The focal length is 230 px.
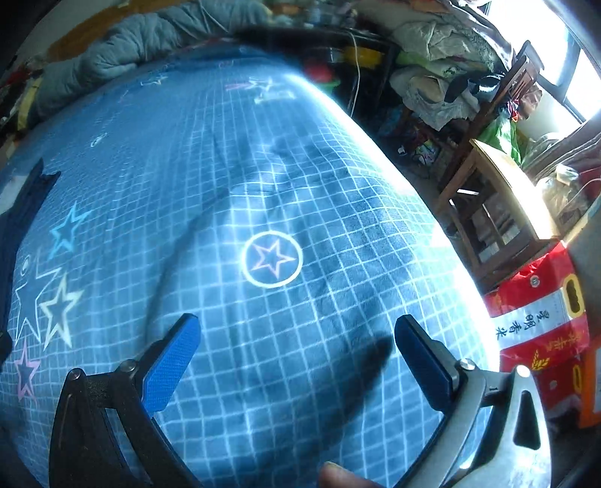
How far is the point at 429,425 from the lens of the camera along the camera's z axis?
97mm

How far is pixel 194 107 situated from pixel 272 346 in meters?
0.354

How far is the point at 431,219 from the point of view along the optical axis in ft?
0.599

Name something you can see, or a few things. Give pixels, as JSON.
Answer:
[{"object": "wooden stool", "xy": [500, 195]}]

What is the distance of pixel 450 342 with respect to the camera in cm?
12.7

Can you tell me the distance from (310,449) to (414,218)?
0.184 m

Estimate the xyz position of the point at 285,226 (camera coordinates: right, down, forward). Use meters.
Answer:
(-0.010, -0.021, 0.170)

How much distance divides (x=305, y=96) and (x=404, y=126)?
1.094 metres

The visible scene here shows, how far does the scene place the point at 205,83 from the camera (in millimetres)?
334

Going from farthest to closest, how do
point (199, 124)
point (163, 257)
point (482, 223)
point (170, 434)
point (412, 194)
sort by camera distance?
1. point (482, 223)
2. point (199, 124)
3. point (412, 194)
4. point (163, 257)
5. point (170, 434)

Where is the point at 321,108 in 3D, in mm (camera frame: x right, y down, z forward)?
(29, -189, 256)

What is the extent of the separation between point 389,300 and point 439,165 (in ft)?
3.988

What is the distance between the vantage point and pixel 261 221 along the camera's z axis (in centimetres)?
17.0

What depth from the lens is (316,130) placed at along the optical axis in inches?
8.89

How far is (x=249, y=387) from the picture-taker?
11.4 cm

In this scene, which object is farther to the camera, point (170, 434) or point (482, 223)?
point (482, 223)

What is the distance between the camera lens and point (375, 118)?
3.926 ft

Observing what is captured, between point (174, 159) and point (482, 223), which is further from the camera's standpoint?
point (482, 223)
